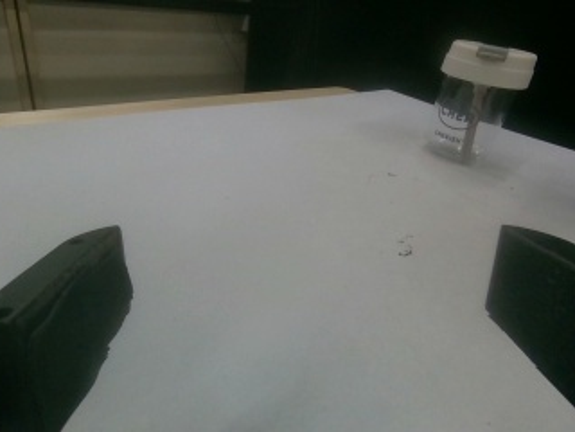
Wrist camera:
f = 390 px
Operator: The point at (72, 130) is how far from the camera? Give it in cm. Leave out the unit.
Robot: 34.9
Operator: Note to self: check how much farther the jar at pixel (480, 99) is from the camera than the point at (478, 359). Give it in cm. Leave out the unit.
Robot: 19.4
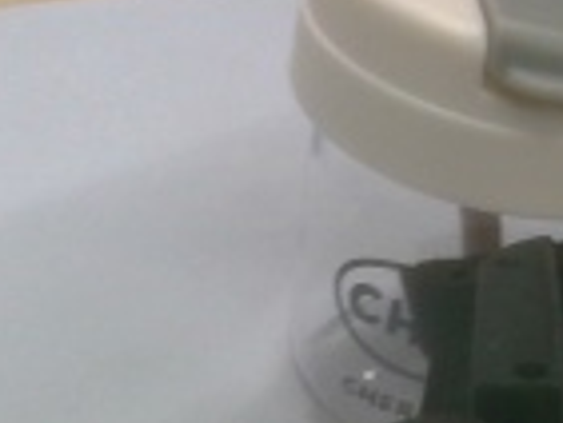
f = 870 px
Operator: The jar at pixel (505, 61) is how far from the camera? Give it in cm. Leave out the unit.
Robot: 13.3
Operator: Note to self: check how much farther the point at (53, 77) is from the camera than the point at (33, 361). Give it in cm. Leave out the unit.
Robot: 11.0
